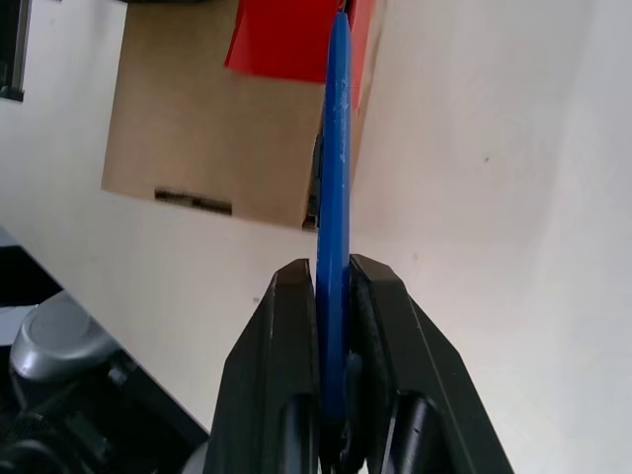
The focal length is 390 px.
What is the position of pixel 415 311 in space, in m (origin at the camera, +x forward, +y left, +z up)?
(0.069, -0.019, -0.013)

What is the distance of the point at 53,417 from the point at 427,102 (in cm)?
37.6

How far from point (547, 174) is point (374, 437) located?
0.152m

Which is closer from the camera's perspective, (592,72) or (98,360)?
(592,72)

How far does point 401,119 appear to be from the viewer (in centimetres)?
18.5

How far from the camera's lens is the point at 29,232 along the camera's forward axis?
11.22 inches

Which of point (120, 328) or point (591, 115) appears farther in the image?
point (120, 328)

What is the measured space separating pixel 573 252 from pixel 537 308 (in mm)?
28

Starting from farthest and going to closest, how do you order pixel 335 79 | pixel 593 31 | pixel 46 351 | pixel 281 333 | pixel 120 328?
pixel 46 351 → pixel 120 328 → pixel 593 31 → pixel 335 79 → pixel 281 333

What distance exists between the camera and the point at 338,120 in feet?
0.301

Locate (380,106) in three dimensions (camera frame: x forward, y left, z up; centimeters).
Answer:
(18.8, -3.4, 6.3)

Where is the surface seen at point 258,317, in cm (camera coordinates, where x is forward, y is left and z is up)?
(7.1, 0.9, -1.5)

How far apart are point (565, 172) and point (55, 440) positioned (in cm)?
39.5

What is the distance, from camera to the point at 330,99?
0.094 metres

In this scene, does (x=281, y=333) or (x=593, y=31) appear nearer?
(x=281, y=333)

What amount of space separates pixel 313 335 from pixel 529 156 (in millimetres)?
151

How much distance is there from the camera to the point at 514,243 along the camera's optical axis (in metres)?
0.171

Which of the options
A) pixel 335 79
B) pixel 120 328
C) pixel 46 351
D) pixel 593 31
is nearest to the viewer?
pixel 335 79

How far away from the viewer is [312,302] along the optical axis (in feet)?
0.231

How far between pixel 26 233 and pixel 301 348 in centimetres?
30.9

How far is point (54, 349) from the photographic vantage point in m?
0.365

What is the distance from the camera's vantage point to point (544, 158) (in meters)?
0.167

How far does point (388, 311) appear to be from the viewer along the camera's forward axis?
0.068 metres
